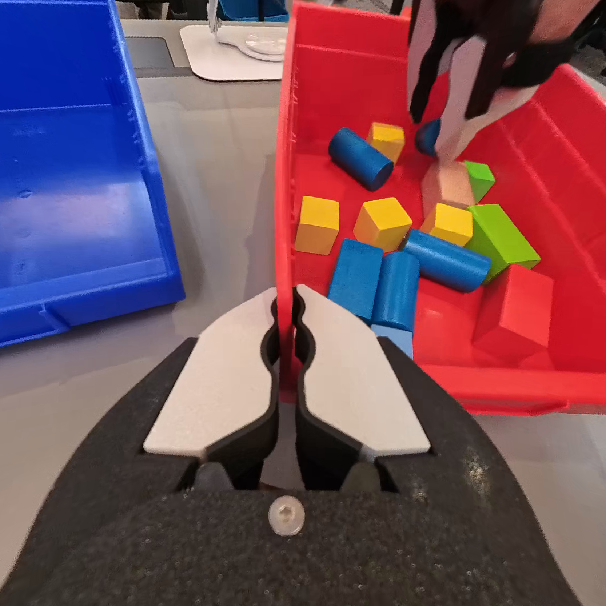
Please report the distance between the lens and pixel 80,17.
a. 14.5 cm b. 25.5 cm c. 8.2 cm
b.
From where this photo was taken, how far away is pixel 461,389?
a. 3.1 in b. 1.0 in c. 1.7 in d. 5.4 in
d.
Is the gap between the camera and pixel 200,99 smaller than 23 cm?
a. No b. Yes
a.
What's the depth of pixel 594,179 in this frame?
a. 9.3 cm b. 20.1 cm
b.
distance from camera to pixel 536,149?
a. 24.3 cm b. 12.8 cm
a.
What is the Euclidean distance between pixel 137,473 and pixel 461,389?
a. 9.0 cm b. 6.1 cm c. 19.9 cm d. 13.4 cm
d.
